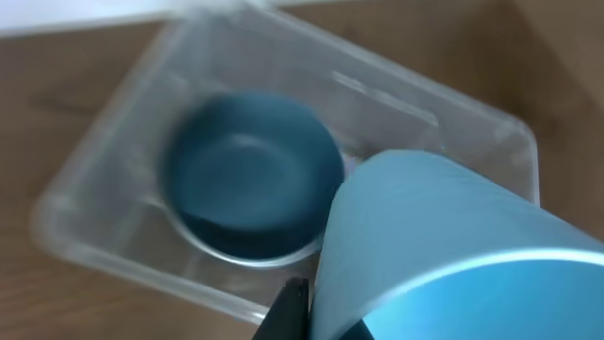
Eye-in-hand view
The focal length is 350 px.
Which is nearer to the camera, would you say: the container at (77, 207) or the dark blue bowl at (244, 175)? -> The container.
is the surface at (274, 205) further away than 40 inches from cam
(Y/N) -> N.
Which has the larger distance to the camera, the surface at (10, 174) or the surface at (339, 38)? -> The surface at (339, 38).
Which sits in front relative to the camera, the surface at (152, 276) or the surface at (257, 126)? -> The surface at (152, 276).
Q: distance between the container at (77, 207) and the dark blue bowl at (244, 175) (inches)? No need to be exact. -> 6 inches.
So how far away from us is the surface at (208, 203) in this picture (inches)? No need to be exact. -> 14 inches.
